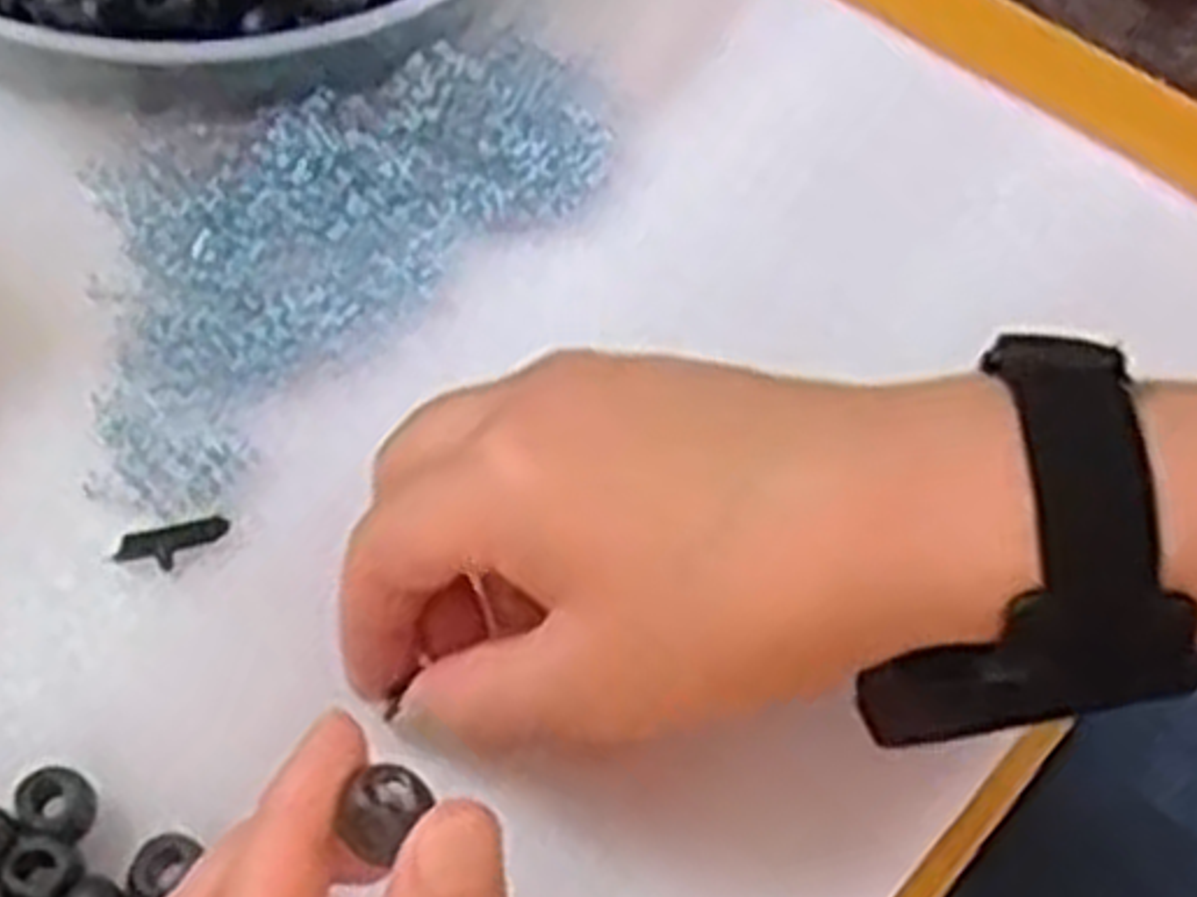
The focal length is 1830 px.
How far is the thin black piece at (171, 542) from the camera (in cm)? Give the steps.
Opposite edges: (113, 559), (228, 534)
Real span ≈ 2.8 cm
Span in the image = √((228 − 113)² + (559 − 534)²) = 118 px
Distance = focal length × real span / span in the image = 1830 × 2.8 / 118 = 43.4 cm
